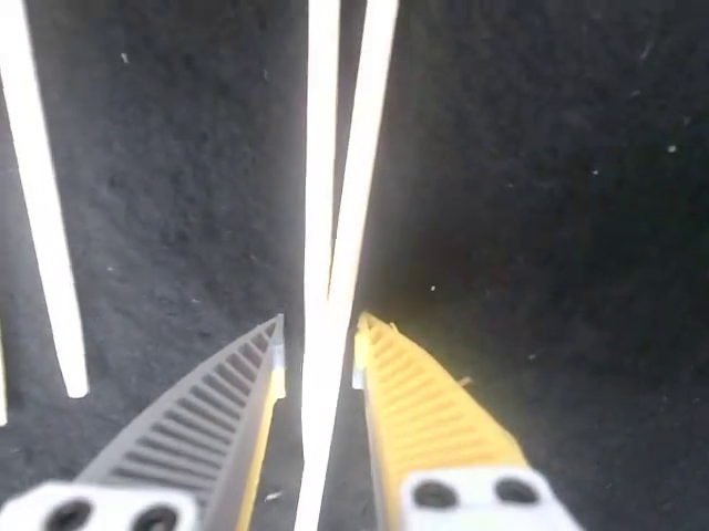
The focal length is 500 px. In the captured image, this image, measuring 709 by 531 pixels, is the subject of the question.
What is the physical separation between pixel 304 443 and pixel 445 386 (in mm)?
58

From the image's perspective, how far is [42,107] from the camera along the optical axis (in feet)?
0.39

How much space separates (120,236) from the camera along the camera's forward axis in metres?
0.13

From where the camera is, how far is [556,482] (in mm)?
137

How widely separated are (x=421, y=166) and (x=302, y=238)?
33 millimetres

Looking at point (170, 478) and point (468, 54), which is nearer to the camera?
point (170, 478)

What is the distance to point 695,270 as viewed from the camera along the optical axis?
11.6cm

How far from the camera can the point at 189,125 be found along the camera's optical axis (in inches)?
4.60

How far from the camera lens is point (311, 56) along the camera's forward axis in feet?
0.36

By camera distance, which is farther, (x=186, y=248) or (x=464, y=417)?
(x=186, y=248)

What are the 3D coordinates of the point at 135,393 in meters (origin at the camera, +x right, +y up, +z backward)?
(-0.057, -0.037, -0.140)

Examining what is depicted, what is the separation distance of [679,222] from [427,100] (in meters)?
0.06

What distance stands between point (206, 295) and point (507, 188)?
78 mm

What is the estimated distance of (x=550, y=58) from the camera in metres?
0.11

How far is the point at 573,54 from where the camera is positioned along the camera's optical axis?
4.15 inches

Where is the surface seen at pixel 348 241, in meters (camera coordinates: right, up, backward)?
(0.001, 0.004, -0.122)

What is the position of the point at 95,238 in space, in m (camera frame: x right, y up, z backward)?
(-0.062, 0.005, -0.127)

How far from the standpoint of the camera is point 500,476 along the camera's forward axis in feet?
0.25

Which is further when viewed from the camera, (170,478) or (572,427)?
(572,427)

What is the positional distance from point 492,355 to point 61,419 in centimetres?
12.2

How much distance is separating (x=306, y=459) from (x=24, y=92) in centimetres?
11.7
